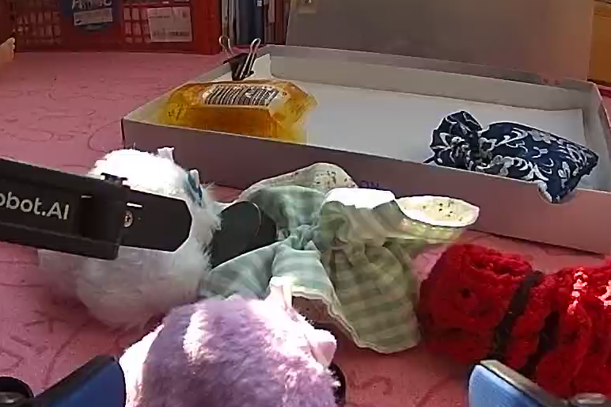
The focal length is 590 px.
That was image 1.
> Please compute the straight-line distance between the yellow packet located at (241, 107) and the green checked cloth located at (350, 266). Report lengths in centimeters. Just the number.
15.8
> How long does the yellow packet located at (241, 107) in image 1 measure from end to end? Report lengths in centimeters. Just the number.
9.1
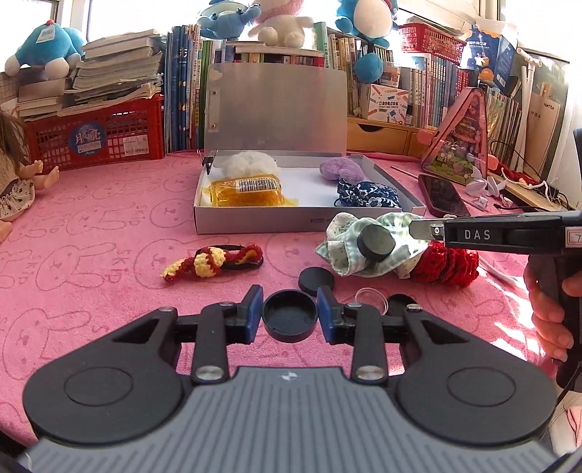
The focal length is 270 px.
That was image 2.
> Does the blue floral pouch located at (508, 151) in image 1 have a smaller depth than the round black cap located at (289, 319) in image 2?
Nope
